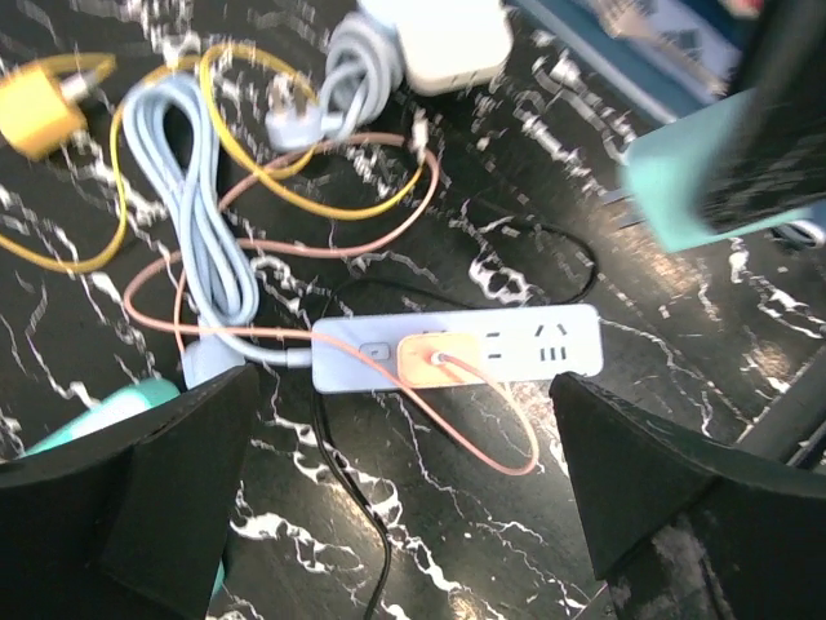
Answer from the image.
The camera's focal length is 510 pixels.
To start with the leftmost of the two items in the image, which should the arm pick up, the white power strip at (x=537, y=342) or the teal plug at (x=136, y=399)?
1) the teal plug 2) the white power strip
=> 1)
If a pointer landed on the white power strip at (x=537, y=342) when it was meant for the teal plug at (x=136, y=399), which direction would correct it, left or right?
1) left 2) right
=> 1)
